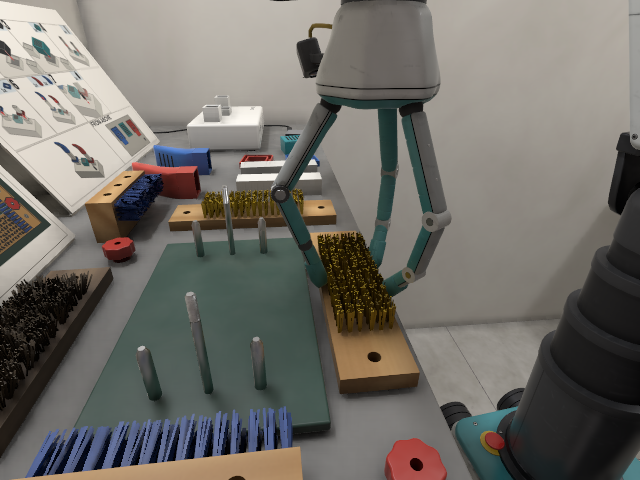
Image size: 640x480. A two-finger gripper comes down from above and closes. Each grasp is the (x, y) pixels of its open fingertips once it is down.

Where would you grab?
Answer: [[93, 262], [146, 249]]

